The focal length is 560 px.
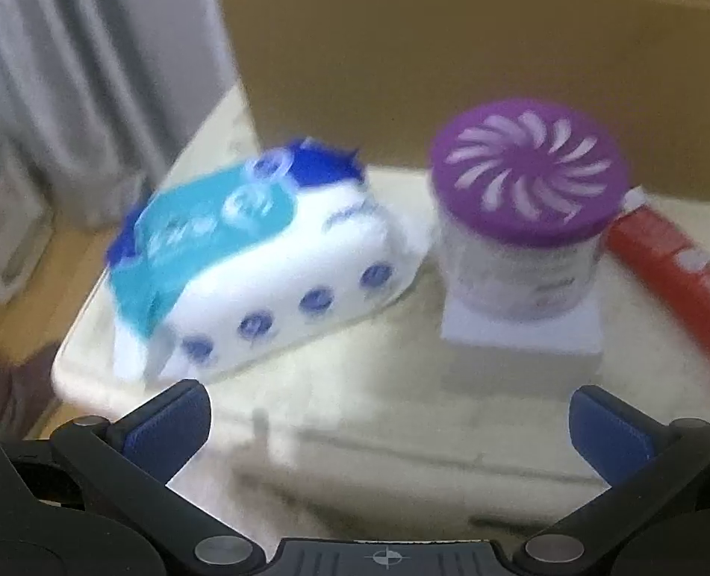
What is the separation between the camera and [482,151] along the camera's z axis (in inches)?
6.98

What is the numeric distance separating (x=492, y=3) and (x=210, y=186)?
14.1cm

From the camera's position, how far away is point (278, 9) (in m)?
0.233

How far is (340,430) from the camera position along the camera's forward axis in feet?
0.719

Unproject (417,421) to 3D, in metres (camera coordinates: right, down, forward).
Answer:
(0.024, 0.053, 0.218)

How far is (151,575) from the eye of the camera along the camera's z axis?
5.7 cm

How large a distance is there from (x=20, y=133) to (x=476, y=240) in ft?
3.336

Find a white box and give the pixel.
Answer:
(519, 337)

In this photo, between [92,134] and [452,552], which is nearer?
[452,552]

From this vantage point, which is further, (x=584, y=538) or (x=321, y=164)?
(x=321, y=164)

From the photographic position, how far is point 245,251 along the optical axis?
0.693 ft

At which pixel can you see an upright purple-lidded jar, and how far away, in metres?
[527, 207], 0.162 metres

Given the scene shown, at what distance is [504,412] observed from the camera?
0.706 ft

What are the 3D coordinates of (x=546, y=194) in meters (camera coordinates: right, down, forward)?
(0.058, -0.028, 0.163)

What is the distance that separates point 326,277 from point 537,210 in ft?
0.290

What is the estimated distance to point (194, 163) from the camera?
1.066 ft

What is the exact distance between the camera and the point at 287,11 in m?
0.233

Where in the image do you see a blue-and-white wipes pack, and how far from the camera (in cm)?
(254, 259), 21.0 cm

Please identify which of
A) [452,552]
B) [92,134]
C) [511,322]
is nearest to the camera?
[452,552]

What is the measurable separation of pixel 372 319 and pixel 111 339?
4.94 inches
